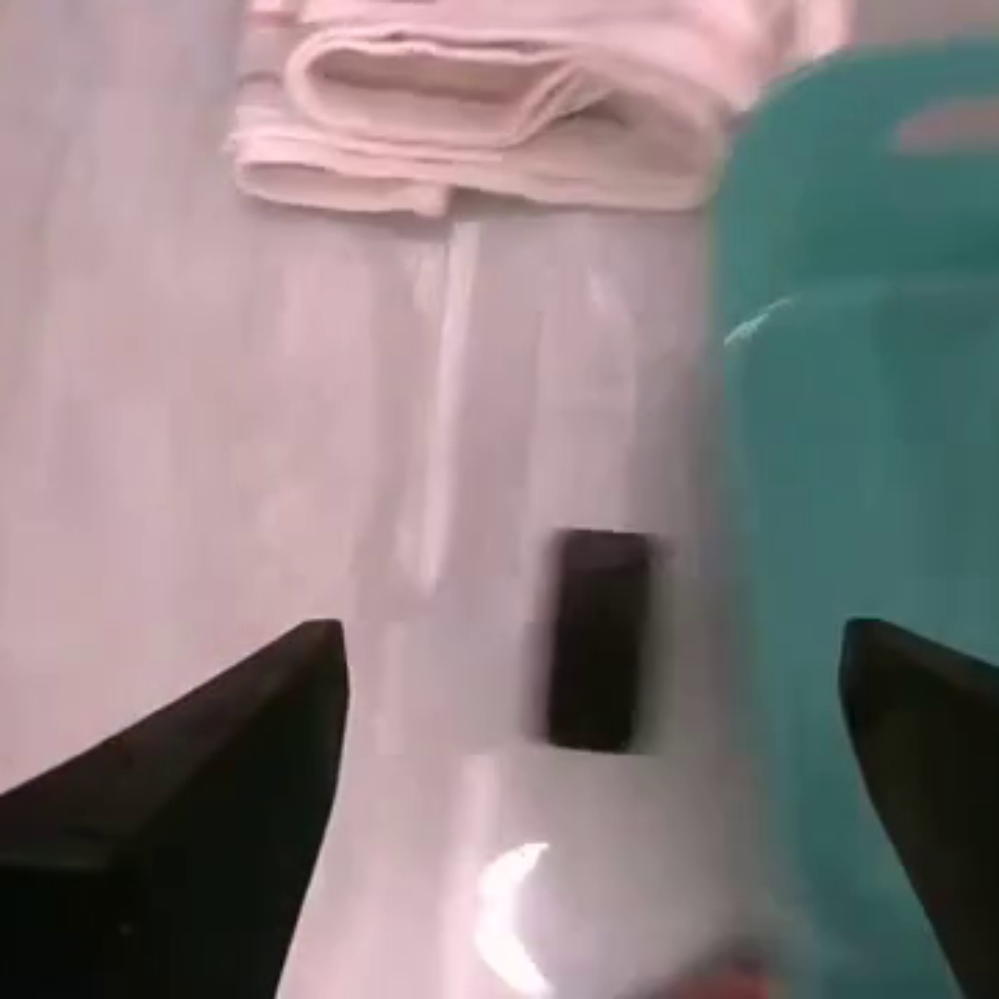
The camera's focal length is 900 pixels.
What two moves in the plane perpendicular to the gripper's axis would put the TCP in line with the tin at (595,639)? 16 millimetres right, 101 millimetres down
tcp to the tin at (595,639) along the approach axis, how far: about 182 millimetres
